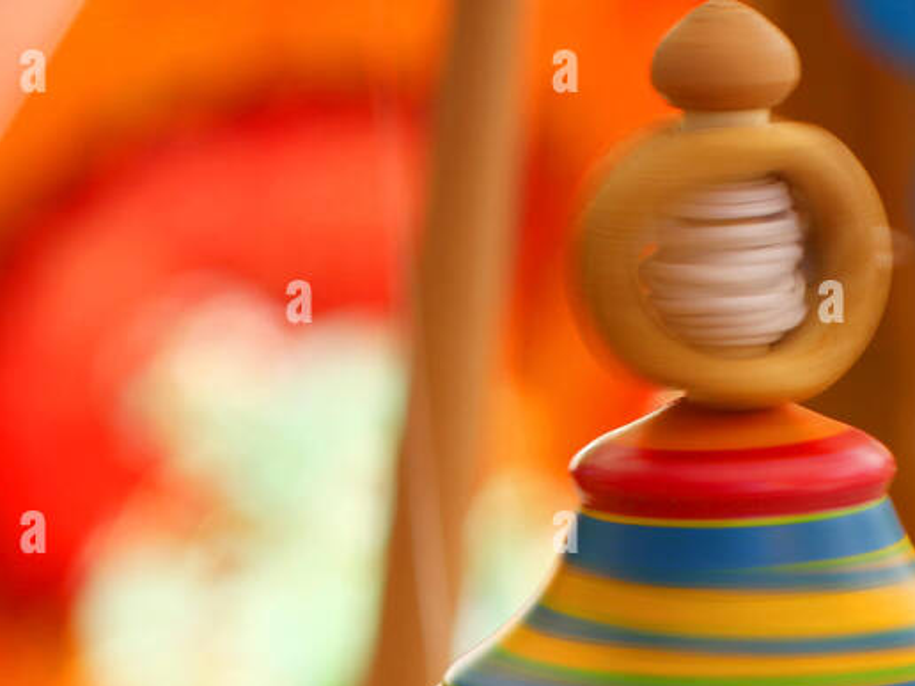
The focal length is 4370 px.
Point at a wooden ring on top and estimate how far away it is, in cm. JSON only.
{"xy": [828, 257], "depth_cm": 37.5}
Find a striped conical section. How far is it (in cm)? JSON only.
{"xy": [740, 658], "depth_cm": 37.3}
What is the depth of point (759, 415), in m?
0.38
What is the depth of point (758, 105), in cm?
37.4
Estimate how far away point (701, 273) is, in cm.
37.4
